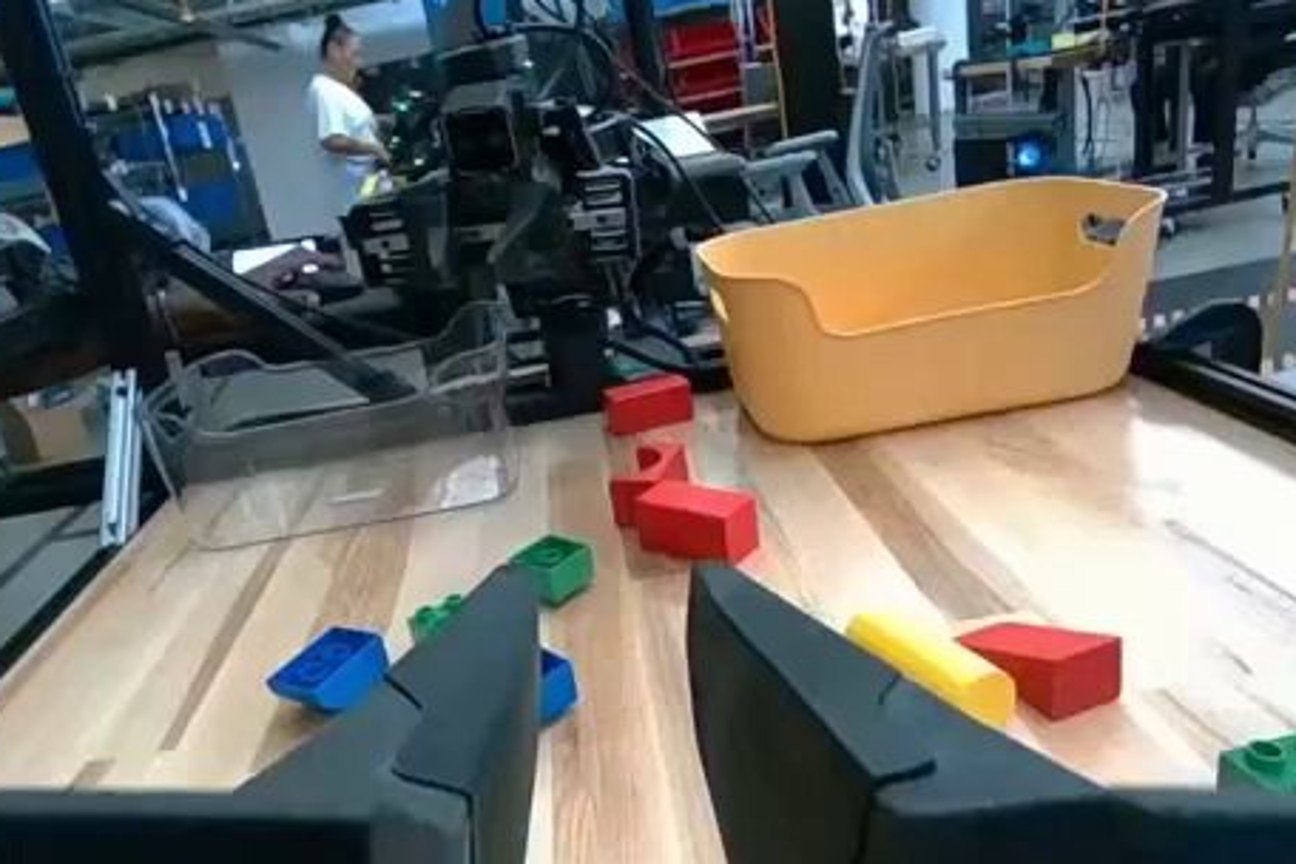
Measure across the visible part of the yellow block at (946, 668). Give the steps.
Physical span ≈ 6.3 cm
Opposite edges: (862, 615), (1013, 710)
Apparent span = √((1013 − 862)² + (710 − 615)²) = 178 px
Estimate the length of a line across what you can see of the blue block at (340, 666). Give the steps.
Physical span ≈ 4.8 cm
Opposite edges: (298, 701), (378, 637)
Apparent span = √((378 − 298)² + (701 − 637)²) = 102 px
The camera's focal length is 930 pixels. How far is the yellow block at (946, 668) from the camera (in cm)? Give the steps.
Distance = focal length × physical span ÷ apparent span = 930 × 6.3 ÷ 178 = 32.9 cm
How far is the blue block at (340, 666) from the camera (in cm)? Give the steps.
Distance = focal length × physical span ÷ apparent span = 930 × 4.8 ÷ 102 = 43.8 cm
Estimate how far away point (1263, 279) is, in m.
3.330
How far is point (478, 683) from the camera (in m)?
0.075
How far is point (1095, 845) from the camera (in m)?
0.039
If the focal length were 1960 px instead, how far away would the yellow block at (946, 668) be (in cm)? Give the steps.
Distance = focal length × physical span ÷ apparent span = 1960 × 6.3 ÷ 178 = 69.4 cm
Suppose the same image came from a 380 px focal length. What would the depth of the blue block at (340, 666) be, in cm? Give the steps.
Distance = focal length × physical span ÷ apparent span = 380 × 4.8 ÷ 102 = 17.9 cm
